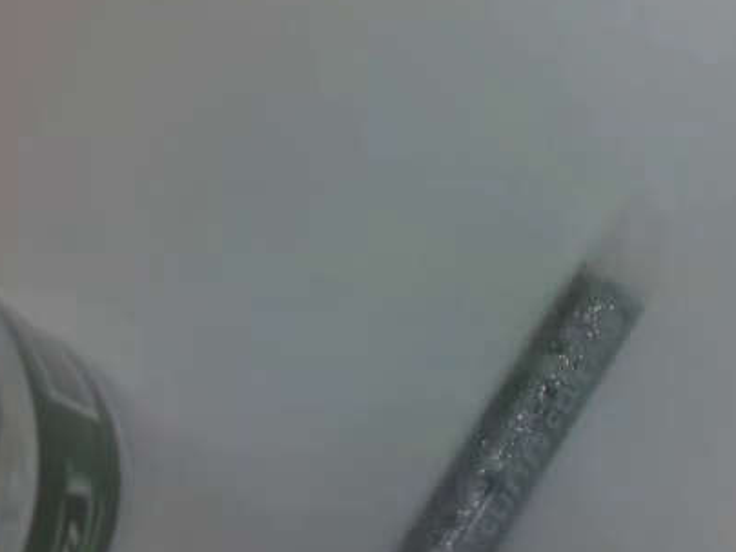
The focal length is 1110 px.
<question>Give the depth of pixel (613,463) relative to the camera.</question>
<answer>206 mm</answer>
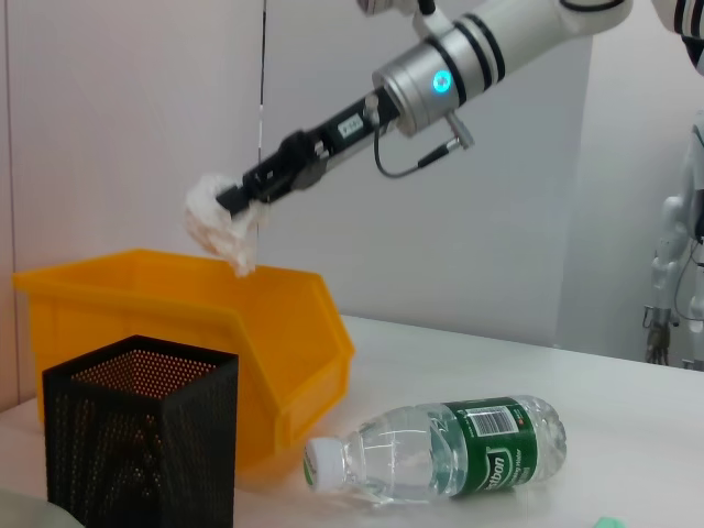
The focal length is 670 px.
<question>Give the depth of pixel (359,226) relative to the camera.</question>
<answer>875 mm</answer>
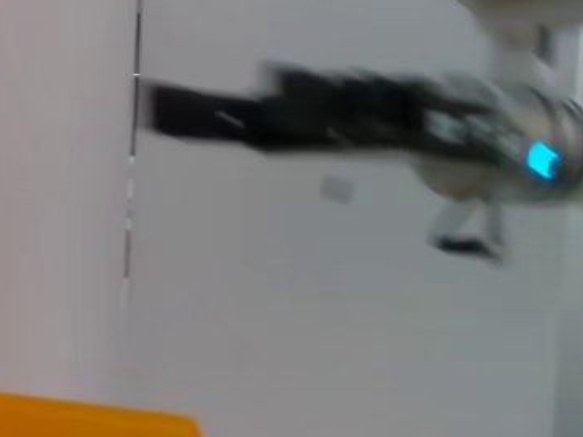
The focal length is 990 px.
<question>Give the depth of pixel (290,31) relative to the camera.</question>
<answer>900 mm</answer>
